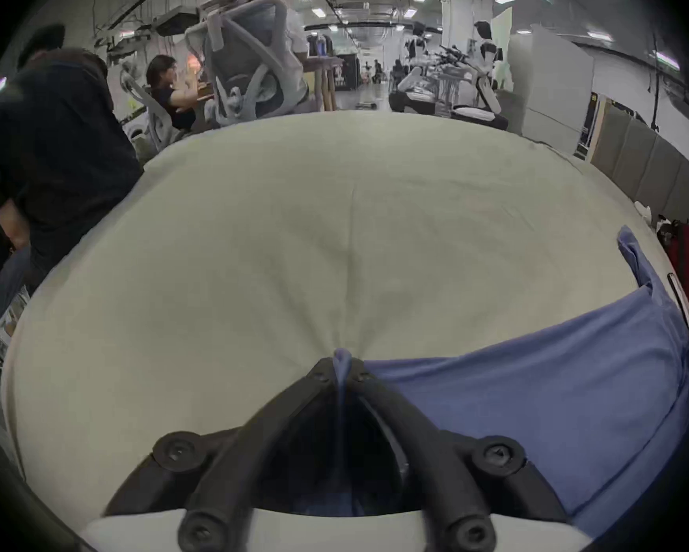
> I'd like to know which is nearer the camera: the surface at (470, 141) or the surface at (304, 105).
The surface at (470, 141)
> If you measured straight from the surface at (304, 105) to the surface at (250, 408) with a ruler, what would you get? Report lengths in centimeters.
About 117.0 cm
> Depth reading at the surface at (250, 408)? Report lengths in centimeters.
About 10.7 cm
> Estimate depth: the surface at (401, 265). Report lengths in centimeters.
About 16.9 cm
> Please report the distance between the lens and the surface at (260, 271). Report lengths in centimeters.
About 17.2 cm
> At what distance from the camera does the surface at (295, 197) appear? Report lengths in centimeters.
About 24.2 cm
